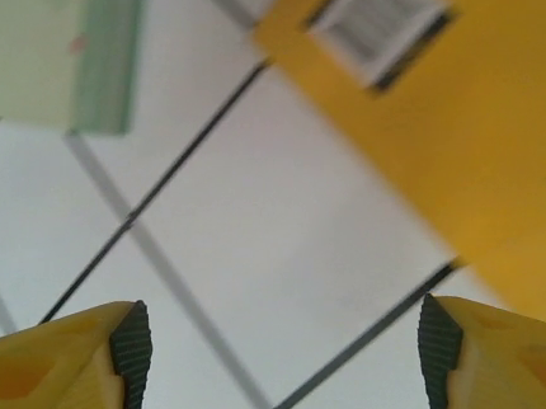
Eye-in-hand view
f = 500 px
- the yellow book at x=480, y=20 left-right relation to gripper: right
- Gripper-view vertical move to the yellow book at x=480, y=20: up
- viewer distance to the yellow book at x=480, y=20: 15.2 cm
